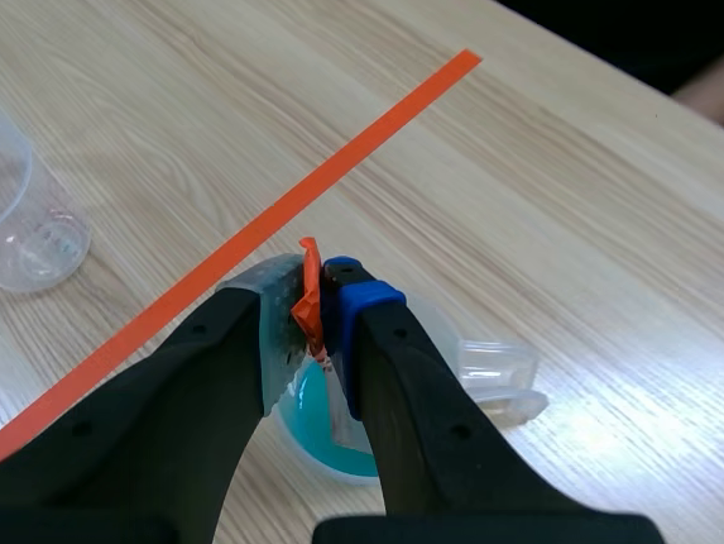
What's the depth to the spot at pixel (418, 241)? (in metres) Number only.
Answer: 0.355
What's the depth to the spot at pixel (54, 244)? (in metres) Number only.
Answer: 0.326
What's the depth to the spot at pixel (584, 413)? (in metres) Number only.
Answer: 0.300
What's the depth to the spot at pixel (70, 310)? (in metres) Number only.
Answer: 0.351
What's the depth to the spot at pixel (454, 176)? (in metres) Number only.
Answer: 0.374
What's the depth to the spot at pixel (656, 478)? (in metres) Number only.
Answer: 0.283
